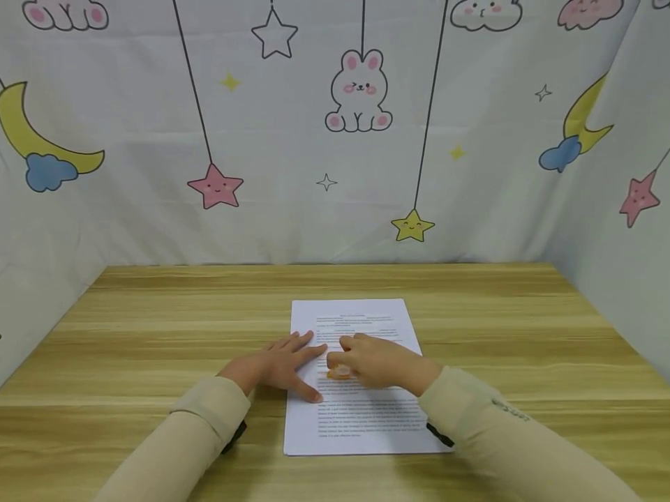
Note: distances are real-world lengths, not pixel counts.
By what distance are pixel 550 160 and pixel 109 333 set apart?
866 mm

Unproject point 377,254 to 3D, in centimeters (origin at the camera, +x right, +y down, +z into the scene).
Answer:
(9.6, 1.0, 78.3)

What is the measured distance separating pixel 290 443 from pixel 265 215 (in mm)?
456

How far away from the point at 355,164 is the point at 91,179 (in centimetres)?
50.2

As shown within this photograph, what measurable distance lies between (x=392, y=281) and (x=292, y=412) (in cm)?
35.5

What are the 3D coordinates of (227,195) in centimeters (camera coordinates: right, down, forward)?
(-21.4, -12.3, 67.1)

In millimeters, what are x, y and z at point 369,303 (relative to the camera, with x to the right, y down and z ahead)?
(65, 112, 665)

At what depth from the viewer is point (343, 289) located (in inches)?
27.26

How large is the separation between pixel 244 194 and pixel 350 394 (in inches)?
17.62

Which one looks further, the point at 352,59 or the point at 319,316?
the point at 319,316

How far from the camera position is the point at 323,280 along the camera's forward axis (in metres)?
0.72

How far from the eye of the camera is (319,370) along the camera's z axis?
1.744ft

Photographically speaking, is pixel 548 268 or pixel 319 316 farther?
pixel 548 268

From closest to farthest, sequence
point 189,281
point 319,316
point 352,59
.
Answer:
point 352,59
point 319,316
point 189,281

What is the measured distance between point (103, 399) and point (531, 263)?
0.88 meters

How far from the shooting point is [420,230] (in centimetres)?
74.2

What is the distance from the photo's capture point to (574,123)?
0.61 metres

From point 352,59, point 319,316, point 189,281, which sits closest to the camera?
point 352,59

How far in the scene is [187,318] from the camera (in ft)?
2.03

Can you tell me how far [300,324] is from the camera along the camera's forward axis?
614 millimetres

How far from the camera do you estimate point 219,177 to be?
0.65 meters

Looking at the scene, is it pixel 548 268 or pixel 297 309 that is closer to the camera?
pixel 297 309

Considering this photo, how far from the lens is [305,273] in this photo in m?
0.74
